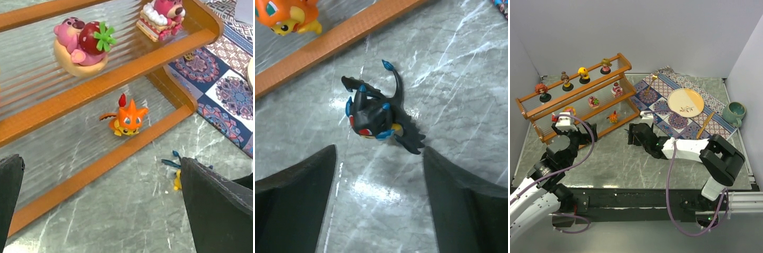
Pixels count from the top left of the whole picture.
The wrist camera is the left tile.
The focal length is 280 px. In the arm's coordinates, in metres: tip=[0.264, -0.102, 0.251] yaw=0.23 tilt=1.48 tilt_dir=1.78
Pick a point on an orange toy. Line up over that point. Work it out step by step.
Orange toy: pixel (127, 117)
Going straight down, the gripper lands at: (58, 248)
Error right in the image ≈ 0.066 m
Error up in the image ≈ 0.154 m
Image right, in the arm's axes = (cos(yaw), sin(yaw)) = (cos(0.23), sin(0.23)) = (0.974, 0.228)
Image up, in the arm's axes = (-sin(yaw), cos(yaw)) = (-0.228, 0.974)
Move = error right × image right + error up × image up = 0.066 × (0.974, 0.228) + 0.154 × (-0.228, 0.974) = (0.029, 0.165) m
Target = tip + move = (0.264, -0.102) + (0.029, 0.165) = (0.293, 0.063) m
Distance to move = √(0.029² + 0.165²) = 0.168 m
Lined up before the move (within 0.02 m)? 0.168 ≥ 0.02, so no
